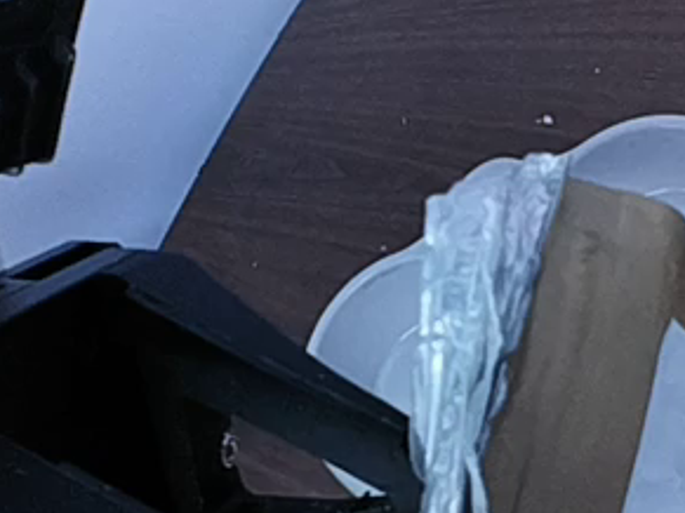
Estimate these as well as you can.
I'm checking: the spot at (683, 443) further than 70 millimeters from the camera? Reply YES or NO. YES
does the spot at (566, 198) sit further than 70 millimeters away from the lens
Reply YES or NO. YES
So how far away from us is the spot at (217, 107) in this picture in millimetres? Around 805 millimeters.
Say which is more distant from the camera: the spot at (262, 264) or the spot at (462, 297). I think the spot at (262, 264).
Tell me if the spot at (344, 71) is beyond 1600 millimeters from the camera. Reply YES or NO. NO
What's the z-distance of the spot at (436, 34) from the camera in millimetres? It's roughly 630 millimeters from the lens.
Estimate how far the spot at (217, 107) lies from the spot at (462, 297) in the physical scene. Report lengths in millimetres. 736 millimeters or so.
